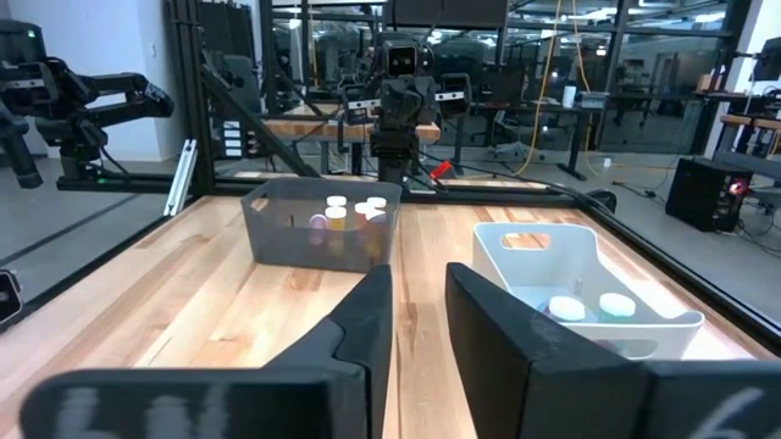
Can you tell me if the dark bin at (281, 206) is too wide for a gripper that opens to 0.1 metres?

yes

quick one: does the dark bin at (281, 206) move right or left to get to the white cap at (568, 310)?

right

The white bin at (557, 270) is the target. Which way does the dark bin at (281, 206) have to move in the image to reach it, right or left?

right

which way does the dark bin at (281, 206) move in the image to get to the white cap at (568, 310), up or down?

down

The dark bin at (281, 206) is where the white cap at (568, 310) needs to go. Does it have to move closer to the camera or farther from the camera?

farther

